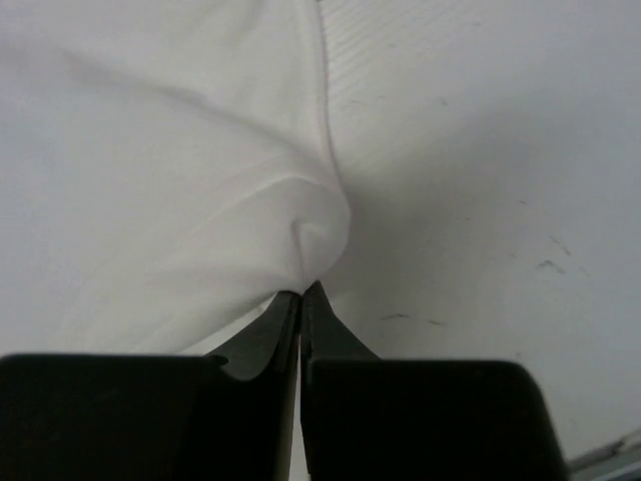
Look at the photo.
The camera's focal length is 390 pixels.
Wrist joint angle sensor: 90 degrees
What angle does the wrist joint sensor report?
The wrist joint sensor reports 90 degrees.
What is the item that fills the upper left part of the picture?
It is a piece of soft white fabric.
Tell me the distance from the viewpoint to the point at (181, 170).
0.192 m
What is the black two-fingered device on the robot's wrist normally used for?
Gripping and holding objects
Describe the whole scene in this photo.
A black two-fingered gripper is pinching a fold of soft white fabric. The fabric lies over a pale, whitish surface with a few small dark marks and scuffs. A greyish strip or edge is visible in the bottom right corner.
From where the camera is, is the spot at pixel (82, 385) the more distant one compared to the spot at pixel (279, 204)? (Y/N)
N
